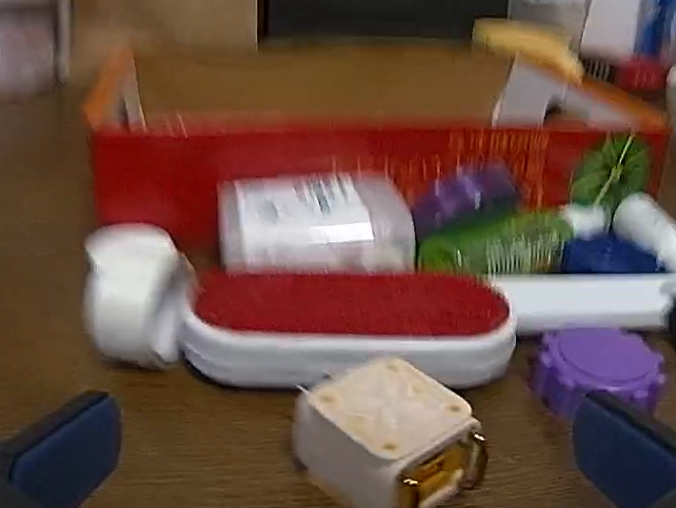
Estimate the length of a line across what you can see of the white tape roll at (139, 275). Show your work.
Actual span ≈ 4.0 cm
Edges: (86, 295), (189, 297)
Apparent span = √((189 − 86)² + (297 − 295)²) = 103 px
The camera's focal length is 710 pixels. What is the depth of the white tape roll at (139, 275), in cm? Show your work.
Distance from the camera = focal length × actual span / apparent span = 710 × 4.0 / 103 = 27.6 cm
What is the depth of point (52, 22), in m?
0.693
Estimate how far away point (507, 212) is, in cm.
34.6
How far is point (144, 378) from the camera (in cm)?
26.6
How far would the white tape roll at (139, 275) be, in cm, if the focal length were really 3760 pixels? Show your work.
Distance from the camera = focal length × actual span / apparent span = 3760 × 4.0 / 103 = 146.0 cm
